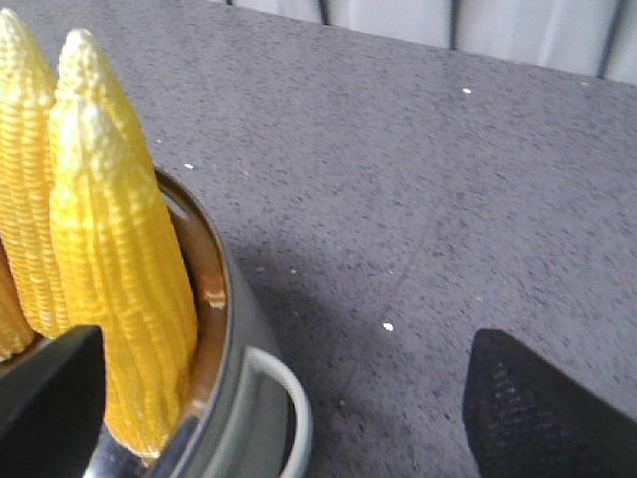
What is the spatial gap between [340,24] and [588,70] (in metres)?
0.229

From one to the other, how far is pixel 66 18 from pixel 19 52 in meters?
0.480

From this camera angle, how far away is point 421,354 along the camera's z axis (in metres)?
0.377

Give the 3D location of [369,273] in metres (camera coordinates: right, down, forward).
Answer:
(0.035, 0.024, 0.417)

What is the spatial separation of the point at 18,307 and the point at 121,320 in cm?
14.9

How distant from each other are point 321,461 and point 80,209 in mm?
219

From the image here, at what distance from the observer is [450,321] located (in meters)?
0.389

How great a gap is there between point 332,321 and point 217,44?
343 mm

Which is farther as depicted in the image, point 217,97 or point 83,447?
point 217,97

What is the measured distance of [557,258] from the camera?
40.6 centimetres

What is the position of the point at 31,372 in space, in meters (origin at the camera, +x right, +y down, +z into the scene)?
(-0.045, 0.021, 0.093)

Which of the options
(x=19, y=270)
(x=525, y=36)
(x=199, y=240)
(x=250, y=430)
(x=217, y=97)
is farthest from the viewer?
(x=217, y=97)

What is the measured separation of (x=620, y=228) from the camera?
0.415 metres

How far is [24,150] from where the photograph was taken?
26.2 cm

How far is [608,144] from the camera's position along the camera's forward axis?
460 millimetres

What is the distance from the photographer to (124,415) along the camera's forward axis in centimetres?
25.9

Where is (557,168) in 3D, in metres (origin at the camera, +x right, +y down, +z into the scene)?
(0.177, -0.053, 0.453)

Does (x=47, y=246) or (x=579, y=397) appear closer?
(x=579, y=397)

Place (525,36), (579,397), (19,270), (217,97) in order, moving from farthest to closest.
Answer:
(217,97) → (525,36) → (19,270) → (579,397)

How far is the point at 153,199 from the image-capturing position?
0.683ft

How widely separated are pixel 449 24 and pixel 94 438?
0.498 m

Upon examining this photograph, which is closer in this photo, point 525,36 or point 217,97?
point 525,36

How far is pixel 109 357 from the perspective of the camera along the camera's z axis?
0.765 ft
